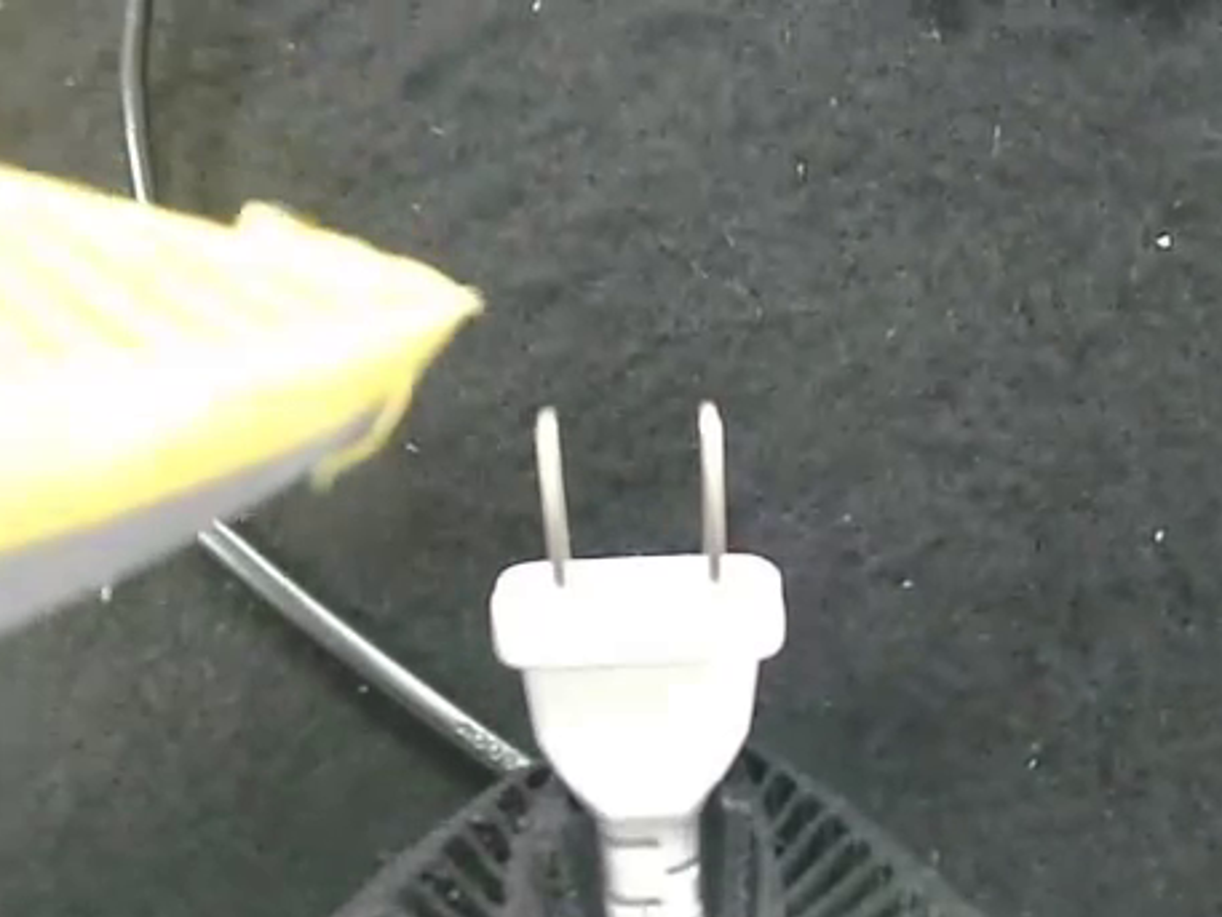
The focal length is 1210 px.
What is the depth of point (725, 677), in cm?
11.1
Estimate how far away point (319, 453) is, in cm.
6.6
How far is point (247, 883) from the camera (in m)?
0.154
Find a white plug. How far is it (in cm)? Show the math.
Location: (637, 653)
Edge pixels: (493, 632), (752, 701)
Apparent span = sqrt((752 - 493)^2 + (701 - 632)^2) = 268 px
Real span ≈ 2.5 cm
Depth = focal length * real span / apparent span = 1210 * 2.5 / 268 = 11.3 cm
